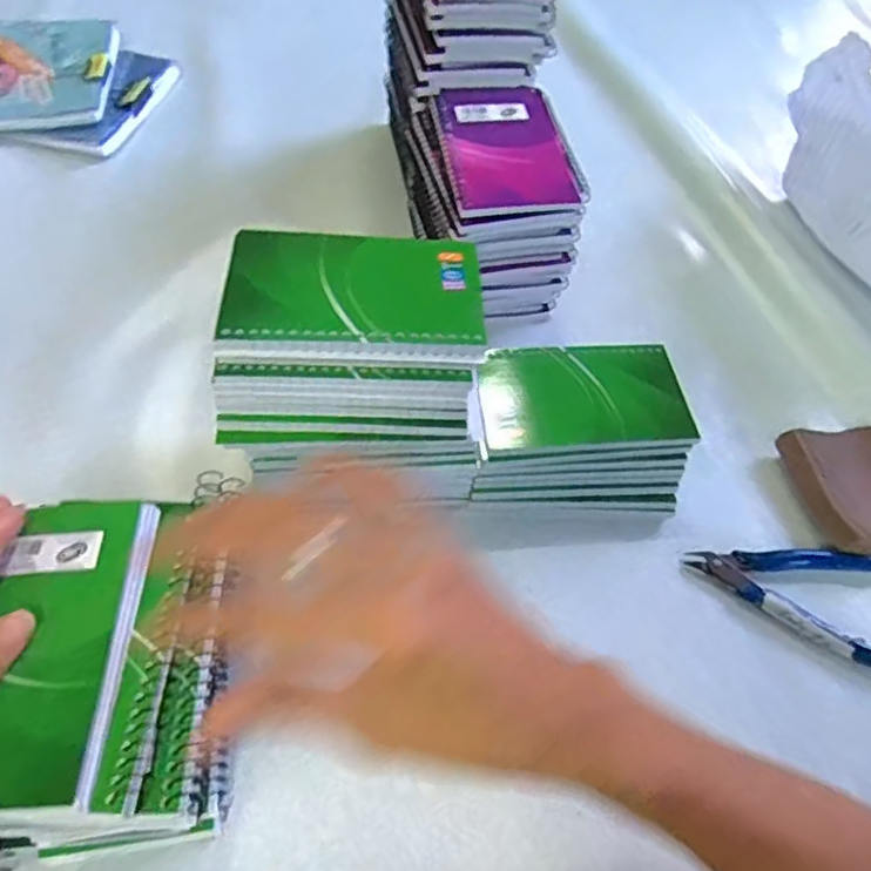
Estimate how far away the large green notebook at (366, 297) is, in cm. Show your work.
Edges: (221, 291), (483, 304)
Real size ≈ 13.4 cm
Apparent size = √((483 − 221)² + (304 − 291)²) = 262 px
Focal length ≈ 720 px
Distance from the camera = focal length × real size / apparent size = 720 × 13.4 / 262 = 36.8 cm
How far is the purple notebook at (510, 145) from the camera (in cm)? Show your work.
Edges: (436, 97), (586, 202)
Real size ≈ 12.7 cm
Apparent size = √((586 − 436)² + (202 − 97)²) = 183 px
Distance from the camera = focal length × real size / apparent size = 720 × 12.7 / 183 = 50.0 cm
